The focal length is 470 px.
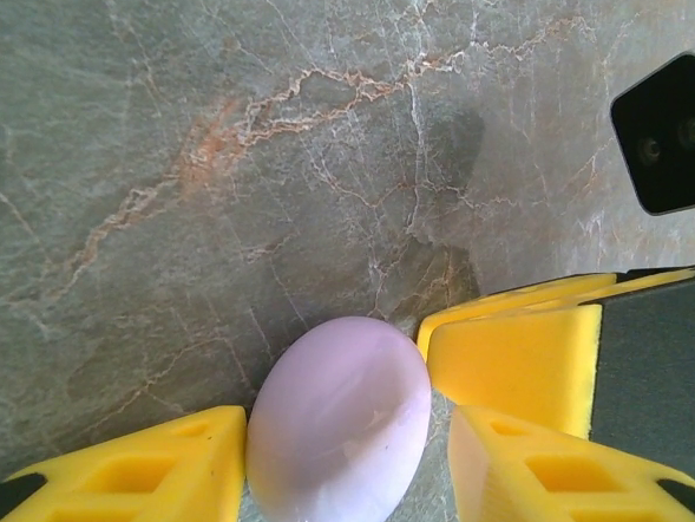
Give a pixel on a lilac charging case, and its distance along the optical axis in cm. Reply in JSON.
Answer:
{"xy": [341, 437], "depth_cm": 8.6}

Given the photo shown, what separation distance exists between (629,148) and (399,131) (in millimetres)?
90

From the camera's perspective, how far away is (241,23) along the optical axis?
8.6cm

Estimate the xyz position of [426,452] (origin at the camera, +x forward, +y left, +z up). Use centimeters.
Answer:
(14.9, -2.5, -6.1)

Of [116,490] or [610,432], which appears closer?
[116,490]

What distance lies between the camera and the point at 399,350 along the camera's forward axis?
99mm

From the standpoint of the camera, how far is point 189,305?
0.282 feet

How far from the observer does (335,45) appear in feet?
0.336

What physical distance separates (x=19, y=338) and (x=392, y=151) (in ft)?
0.292

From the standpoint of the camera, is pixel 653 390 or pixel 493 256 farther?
pixel 493 256

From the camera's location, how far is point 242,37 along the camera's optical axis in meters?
0.087

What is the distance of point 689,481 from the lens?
63mm

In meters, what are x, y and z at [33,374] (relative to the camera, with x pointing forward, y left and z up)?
(0.070, 0.048, -0.017)

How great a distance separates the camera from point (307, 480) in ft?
0.276

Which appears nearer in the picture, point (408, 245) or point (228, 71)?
point (228, 71)

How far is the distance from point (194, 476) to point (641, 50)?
296mm

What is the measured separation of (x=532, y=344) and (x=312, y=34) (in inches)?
3.19

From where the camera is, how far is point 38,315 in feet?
0.227
